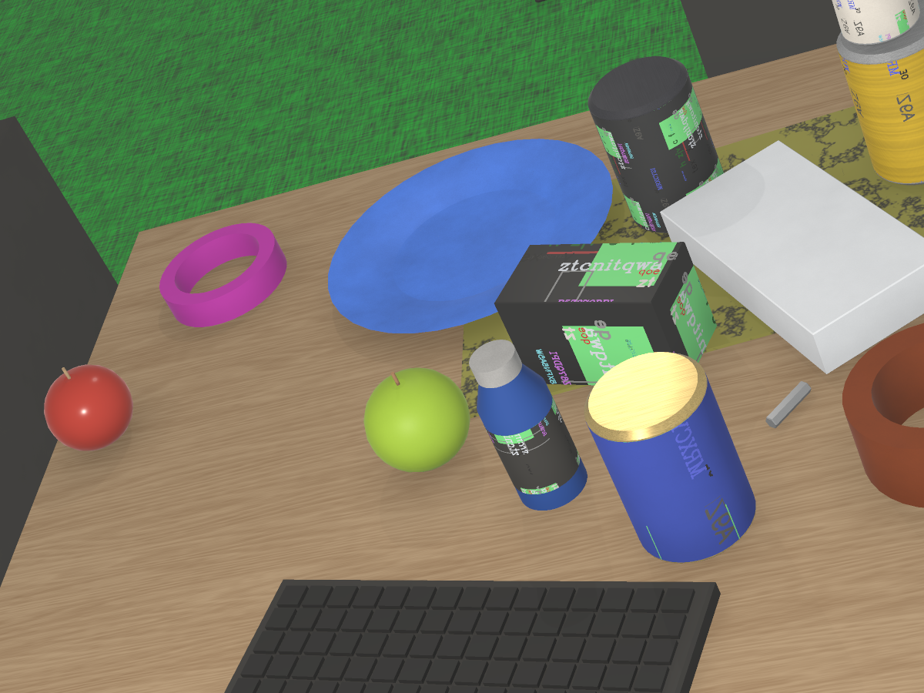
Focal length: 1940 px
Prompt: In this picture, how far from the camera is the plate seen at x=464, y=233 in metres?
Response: 1.51

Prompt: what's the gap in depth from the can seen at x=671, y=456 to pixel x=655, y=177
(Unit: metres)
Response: 0.28

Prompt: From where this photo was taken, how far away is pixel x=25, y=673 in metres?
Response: 1.31

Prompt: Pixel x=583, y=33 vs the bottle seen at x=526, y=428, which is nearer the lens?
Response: bottle seen at x=526, y=428

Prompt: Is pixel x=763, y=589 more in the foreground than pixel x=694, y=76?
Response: Yes

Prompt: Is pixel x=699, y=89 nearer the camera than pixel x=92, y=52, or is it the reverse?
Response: pixel x=699, y=89

